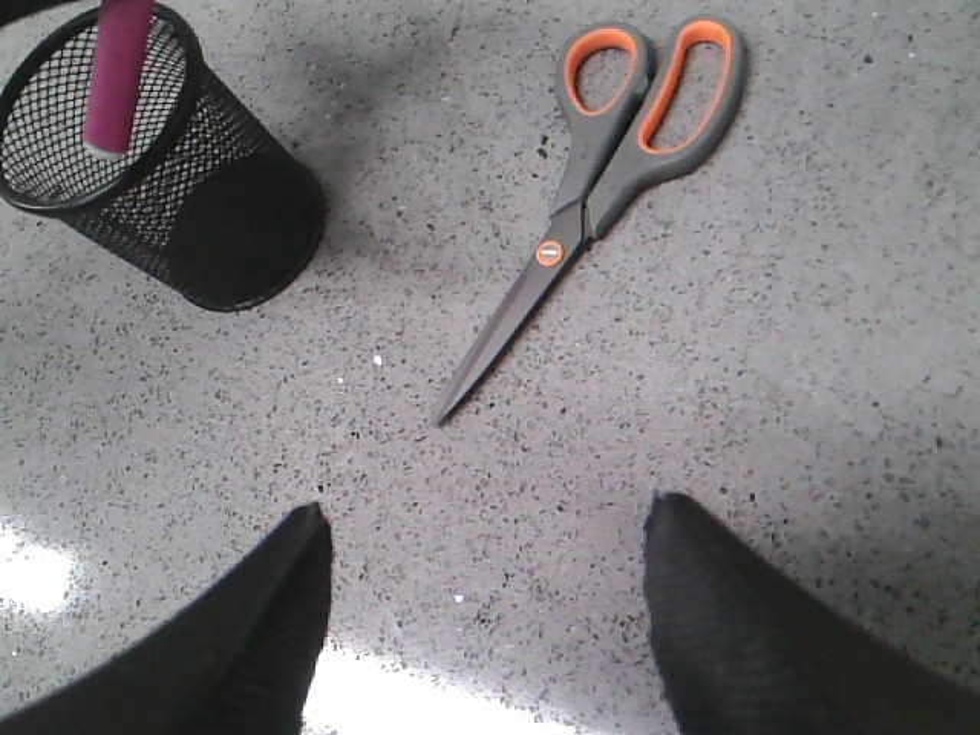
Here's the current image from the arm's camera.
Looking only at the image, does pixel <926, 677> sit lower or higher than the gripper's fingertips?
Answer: lower
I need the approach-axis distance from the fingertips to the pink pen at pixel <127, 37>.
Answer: roughly 5.0 inches
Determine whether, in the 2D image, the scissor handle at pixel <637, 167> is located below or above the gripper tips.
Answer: above
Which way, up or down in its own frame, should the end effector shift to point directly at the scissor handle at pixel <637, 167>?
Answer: up
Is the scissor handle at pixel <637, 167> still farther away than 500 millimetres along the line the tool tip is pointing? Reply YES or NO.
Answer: NO
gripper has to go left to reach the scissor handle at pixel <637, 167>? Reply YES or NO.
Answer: NO
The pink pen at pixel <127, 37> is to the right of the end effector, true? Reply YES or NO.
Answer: NO
